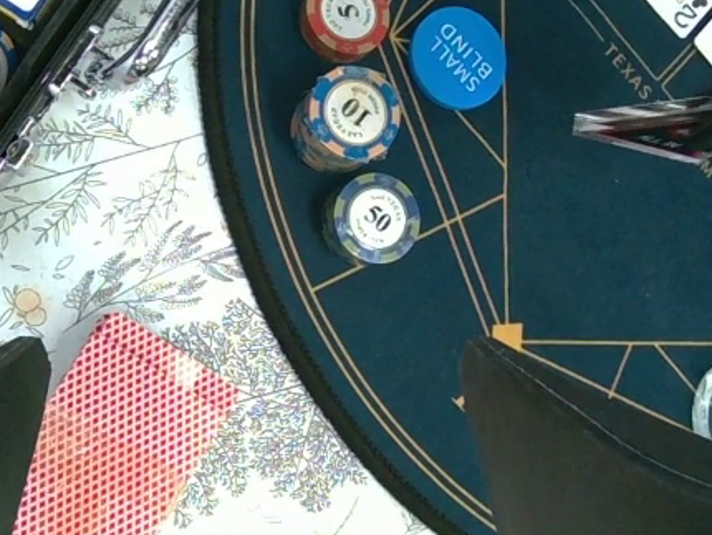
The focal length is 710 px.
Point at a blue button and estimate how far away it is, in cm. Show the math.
Pixel: (457, 47)
Endpoints: (458, 7), (458, 110)
Size in pixels = 110 - 7 = 103 px
Actual size: about 5.1 cm
Distance from the camera = focal length * actual size / size in pixels = 710 * 5.1 / 103 = 35.2 cm
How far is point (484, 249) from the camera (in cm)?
34.4
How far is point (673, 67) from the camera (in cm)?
37.8
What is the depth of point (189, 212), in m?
0.318
